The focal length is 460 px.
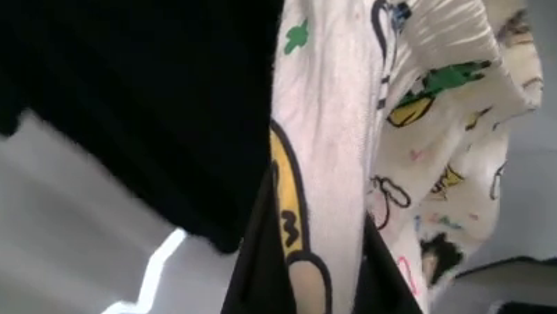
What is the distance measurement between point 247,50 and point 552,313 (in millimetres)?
658

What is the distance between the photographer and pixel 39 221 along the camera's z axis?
2.700 feet

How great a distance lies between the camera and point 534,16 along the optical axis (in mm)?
1363

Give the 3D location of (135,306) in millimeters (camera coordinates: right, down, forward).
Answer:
(-352, 366, 1076)

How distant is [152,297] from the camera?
3.671ft

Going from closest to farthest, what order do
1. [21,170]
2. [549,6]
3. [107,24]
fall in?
[107,24]
[21,170]
[549,6]

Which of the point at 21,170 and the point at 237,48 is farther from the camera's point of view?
the point at 21,170

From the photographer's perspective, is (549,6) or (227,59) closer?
(227,59)

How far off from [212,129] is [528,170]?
2.838ft

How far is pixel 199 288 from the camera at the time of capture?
1.194 m

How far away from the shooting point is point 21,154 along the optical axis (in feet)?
2.508

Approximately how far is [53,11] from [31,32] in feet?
0.134

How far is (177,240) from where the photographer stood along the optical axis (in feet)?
3.698

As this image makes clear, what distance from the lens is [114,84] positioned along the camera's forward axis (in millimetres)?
546

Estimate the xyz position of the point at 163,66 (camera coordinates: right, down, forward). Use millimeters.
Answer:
(-134, -105, 525)

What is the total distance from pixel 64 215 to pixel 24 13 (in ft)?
1.659

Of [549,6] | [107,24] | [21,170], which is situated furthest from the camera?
[549,6]

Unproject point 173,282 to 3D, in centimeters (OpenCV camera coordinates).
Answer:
(-27.8, 32.9, 115.9)

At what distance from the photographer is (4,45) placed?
49.0cm

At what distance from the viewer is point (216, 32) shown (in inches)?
19.64

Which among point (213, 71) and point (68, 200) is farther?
point (68, 200)

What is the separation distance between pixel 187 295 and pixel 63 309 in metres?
0.325

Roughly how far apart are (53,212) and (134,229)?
7.79 inches
